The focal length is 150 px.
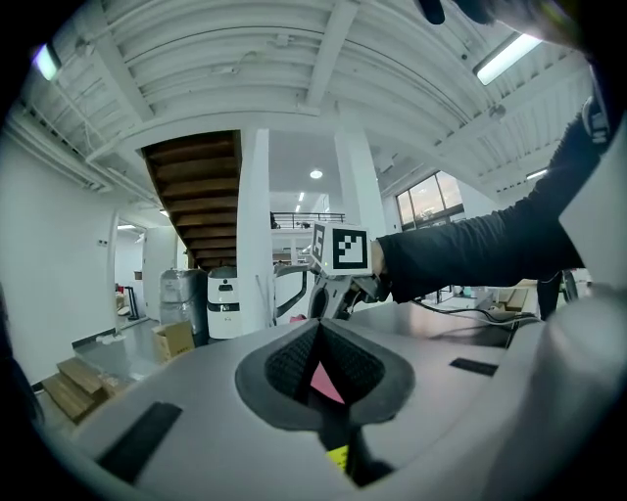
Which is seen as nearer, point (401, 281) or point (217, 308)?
point (401, 281)

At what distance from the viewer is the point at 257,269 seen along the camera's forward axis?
1.213m

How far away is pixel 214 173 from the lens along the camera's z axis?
1.567 m

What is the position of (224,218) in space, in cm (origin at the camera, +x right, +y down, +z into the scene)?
(-141.7, -44.0, 205.2)

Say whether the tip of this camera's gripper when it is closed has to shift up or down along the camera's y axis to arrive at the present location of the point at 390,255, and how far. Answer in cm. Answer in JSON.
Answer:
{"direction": "up", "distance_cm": 4.0}

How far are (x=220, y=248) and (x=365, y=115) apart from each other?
293.0 centimetres

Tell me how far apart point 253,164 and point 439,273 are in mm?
1397

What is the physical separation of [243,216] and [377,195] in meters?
1.061

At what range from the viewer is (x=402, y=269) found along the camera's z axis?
0.208 m

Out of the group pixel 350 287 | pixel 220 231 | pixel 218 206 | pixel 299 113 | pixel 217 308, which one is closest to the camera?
pixel 350 287

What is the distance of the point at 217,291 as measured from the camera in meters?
1.492

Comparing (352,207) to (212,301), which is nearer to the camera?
(352,207)

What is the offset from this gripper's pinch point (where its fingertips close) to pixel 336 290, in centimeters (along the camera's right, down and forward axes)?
(2.0, 0.8, 9.3)

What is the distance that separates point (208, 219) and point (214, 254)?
2.665 ft

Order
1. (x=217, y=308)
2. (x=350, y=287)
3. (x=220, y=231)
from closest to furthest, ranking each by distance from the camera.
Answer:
(x=350, y=287)
(x=217, y=308)
(x=220, y=231)

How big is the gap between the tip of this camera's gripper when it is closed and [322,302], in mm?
143

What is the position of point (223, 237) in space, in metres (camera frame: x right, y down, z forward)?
(-1.627, -0.173, 2.346)

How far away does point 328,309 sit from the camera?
0.204 metres

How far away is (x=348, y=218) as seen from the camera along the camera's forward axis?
1.217 m

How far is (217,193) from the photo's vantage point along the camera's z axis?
1.766 meters

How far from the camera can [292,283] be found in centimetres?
133.3

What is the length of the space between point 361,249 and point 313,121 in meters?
1.551

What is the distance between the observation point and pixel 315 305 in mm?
250

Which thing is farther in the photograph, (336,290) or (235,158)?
(235,158)

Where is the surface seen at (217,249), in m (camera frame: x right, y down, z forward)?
(-1.863, 0.037, 2.495)

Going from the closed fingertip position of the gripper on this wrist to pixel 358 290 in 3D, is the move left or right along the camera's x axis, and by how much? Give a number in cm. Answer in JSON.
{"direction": "right", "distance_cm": 5.0}

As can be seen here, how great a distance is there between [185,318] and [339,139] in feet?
8.865
